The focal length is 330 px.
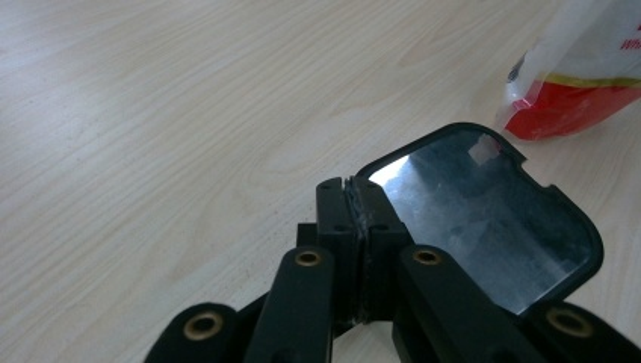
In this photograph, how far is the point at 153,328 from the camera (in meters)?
0.18

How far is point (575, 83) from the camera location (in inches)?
7.40

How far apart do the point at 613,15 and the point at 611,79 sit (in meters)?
0.04

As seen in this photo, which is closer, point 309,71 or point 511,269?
point 511,269

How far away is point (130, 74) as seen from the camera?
0.896 feet

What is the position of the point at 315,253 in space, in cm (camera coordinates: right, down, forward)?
(-0.1, 1.7, 7.7)

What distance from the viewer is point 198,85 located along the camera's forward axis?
0.27 meters

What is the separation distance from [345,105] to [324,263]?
0.21m

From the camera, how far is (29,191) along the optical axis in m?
0.22

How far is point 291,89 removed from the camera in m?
0.27

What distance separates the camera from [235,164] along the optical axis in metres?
0.23

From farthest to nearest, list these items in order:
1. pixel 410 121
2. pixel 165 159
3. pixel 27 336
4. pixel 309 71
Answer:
pixel 309 71
pixel 410 121
pixel 165 159
pixel 27 336

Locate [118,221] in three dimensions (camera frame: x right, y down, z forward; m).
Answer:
(-0.128, 0.025, 0.207)

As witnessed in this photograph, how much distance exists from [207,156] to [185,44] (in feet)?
0.42

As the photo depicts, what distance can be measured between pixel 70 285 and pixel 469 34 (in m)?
0.37

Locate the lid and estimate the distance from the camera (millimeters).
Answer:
(484, 215), 212 millimeters

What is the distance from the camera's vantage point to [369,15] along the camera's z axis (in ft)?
1.06
